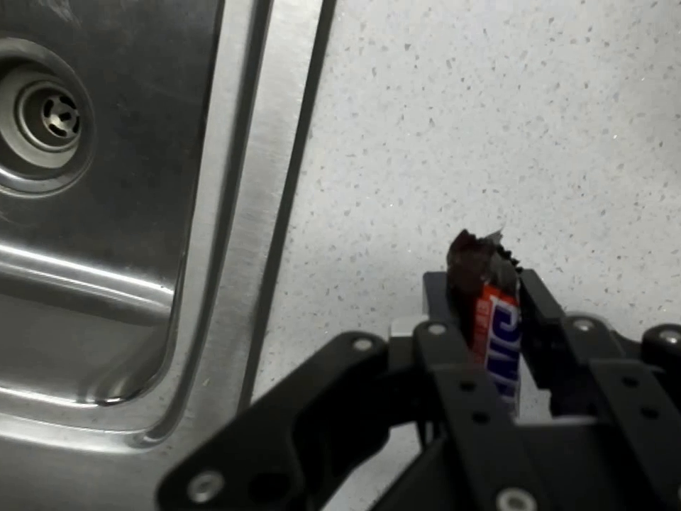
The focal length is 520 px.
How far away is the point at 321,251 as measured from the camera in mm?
287

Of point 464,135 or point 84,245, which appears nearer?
point 464,135

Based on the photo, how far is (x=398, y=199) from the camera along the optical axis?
0.276 meters

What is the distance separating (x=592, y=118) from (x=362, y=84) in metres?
0.118

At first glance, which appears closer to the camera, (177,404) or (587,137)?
(587,137)

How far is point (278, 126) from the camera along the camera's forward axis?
26.5 cm

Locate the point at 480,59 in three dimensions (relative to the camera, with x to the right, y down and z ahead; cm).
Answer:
(6.9, -9.7, 25.2)

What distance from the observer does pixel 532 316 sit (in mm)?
143

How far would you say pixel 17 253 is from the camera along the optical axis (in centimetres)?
40.6

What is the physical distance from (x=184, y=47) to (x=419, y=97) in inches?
6.77

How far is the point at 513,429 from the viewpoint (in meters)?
0.085

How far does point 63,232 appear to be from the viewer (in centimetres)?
40.3

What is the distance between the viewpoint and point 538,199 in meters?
0.267

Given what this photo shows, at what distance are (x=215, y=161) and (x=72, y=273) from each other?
192 millimetres

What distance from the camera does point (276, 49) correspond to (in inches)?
10.07

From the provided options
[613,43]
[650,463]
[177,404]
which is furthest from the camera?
[177,404]

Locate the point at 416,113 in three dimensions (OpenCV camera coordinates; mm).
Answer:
(39, -72, 262)

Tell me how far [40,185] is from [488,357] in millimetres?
373

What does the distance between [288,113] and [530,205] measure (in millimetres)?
134

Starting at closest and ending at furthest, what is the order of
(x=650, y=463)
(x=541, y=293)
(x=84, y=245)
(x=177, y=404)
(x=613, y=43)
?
(x=650, y=463), (x=541, y=293), (x=613, y=43), (x=177, y=404), (x=84, y=245)

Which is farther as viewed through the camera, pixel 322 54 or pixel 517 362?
pixel 322 54

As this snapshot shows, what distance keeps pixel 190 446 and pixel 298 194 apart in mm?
166

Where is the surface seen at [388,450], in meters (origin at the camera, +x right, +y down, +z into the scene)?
(0.030, 0.120, 0.320)
